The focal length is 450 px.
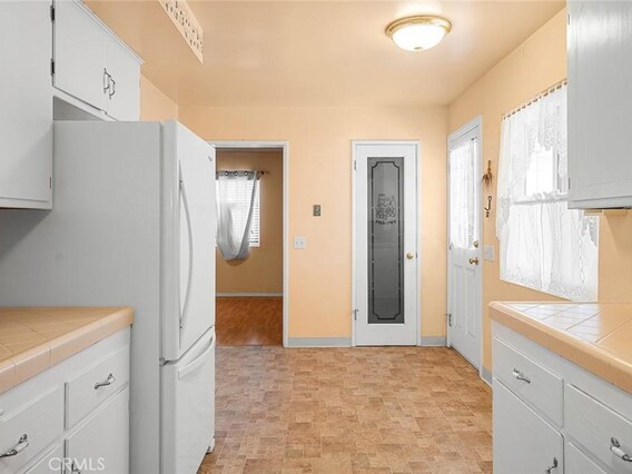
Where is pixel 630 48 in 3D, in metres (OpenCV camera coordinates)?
(1.04, -0.62, 1.48)

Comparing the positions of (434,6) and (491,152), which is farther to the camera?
(491,152)

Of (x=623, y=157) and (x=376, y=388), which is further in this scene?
(x=376, y=388)

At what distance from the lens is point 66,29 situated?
2.03 meters

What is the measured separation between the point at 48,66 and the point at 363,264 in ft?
11.4

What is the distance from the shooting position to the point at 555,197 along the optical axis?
266cm

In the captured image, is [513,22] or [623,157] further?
[513,22]

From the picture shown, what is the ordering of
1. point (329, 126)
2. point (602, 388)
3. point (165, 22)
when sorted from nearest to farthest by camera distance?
point (602, 388), point (165, 22), point (329, 126)

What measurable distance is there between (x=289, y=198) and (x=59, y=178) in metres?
2.97

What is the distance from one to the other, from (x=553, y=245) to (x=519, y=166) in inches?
26.0

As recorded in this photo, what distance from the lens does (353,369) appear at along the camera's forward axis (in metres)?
4.02

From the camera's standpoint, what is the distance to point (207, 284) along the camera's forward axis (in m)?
2.38

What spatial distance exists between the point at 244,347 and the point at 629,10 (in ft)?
13.8

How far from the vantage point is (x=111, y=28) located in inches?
104

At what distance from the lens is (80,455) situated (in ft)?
4.86

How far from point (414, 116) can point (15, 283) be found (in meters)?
3.95

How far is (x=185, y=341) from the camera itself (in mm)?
2023

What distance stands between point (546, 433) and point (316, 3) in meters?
2.37

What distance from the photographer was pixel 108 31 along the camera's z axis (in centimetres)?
245

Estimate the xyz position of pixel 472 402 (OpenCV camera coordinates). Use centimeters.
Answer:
(112, 119, 325)

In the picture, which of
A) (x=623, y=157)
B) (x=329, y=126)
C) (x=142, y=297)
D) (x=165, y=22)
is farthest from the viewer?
(x=329, y=126)

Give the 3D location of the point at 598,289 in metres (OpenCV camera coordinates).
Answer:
(1.42, 0.27, 2.26)

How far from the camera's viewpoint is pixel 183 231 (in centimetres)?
198
